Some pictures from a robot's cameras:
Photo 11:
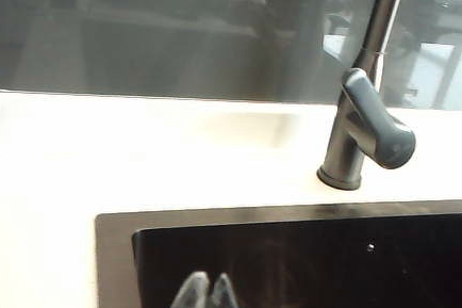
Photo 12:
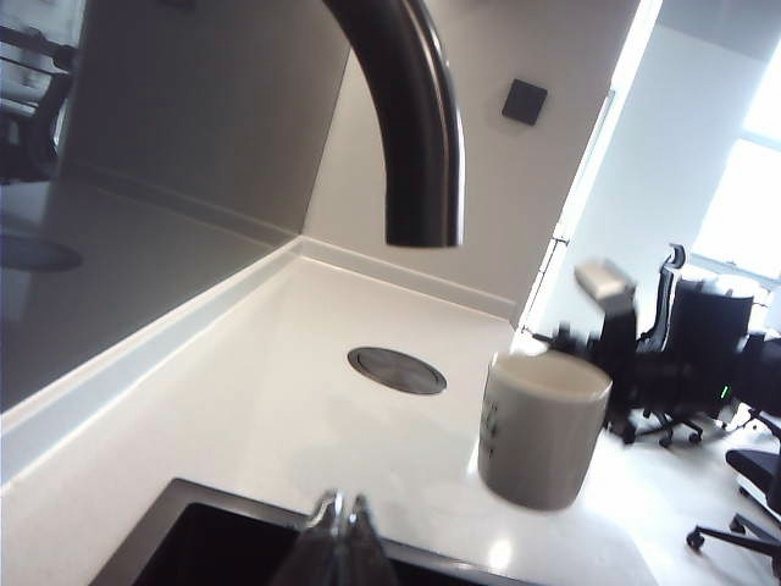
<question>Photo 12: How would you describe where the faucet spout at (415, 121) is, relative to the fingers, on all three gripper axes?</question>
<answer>1.2 cm right; 4.8 cm up; 8.5 cm forward</answer>
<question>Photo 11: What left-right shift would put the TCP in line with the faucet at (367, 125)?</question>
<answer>9.8 cm right</answer>
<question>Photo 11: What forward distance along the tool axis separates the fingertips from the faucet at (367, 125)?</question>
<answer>27.8 cm</answer>
